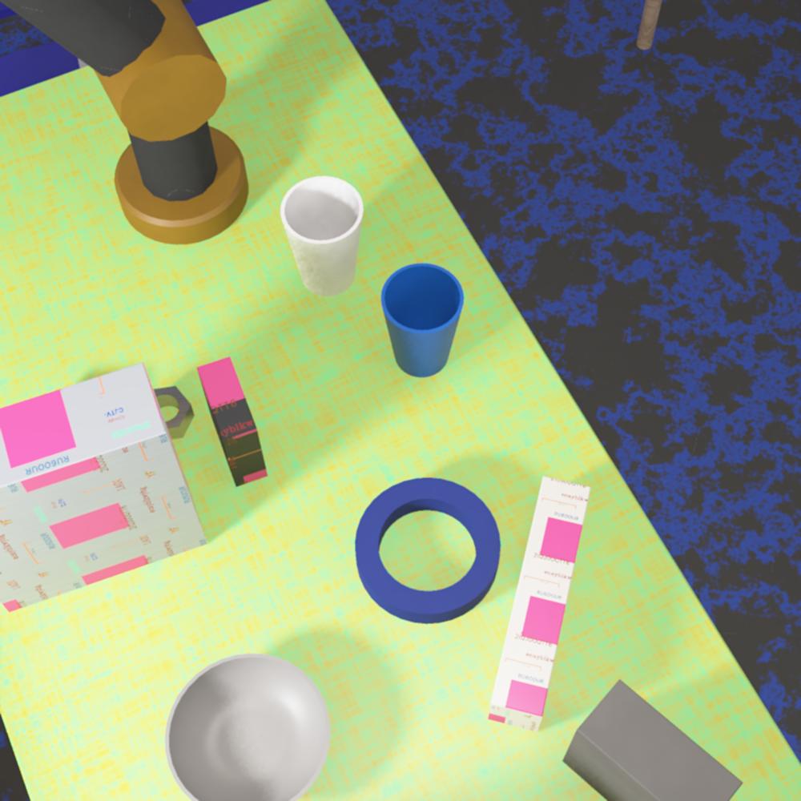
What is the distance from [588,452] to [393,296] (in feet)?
0.67

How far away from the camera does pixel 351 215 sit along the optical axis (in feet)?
3.61

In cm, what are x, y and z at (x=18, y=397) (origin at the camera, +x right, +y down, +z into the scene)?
(-32.1, -0.2, 109.4)

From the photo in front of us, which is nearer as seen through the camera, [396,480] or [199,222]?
[396,480]

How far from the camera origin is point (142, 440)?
85.4 cm

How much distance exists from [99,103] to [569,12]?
4.718 feet

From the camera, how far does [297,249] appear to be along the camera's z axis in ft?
3.53

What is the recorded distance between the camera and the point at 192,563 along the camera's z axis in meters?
1.02

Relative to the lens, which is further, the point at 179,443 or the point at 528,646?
the point at 179,443

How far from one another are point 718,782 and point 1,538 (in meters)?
0.51

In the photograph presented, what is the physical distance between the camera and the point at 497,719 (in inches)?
37.68

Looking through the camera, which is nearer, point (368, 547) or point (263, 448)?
point (368, 547)

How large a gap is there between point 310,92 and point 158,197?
0.651 ft

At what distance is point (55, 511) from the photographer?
893 millimetres

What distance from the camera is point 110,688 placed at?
97.8 centimetres

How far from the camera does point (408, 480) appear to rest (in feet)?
3.38

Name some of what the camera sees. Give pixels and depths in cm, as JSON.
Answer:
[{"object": "cup", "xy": [324, 220], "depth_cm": 112.2}, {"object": "bowl", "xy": [247, 731], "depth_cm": 95.8}]

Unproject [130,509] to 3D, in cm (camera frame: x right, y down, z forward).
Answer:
(-19.3, 7.8, 93.1)
